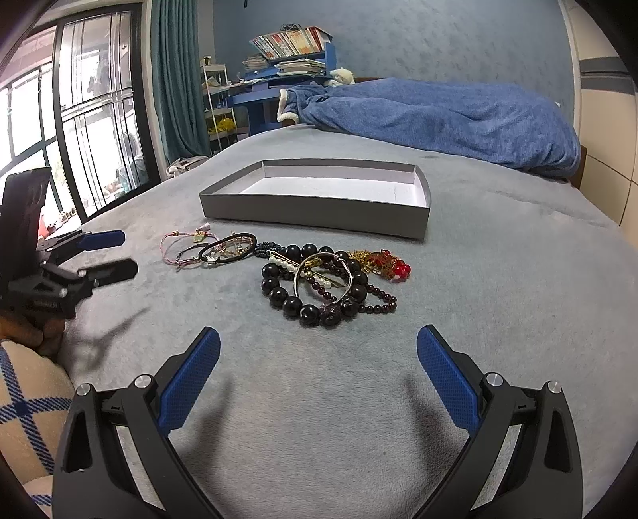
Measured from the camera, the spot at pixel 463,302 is 17.0 cm away.
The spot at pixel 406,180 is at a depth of 38.0 cm.
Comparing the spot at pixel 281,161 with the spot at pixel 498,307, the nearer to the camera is the spot at pixel 498,307.
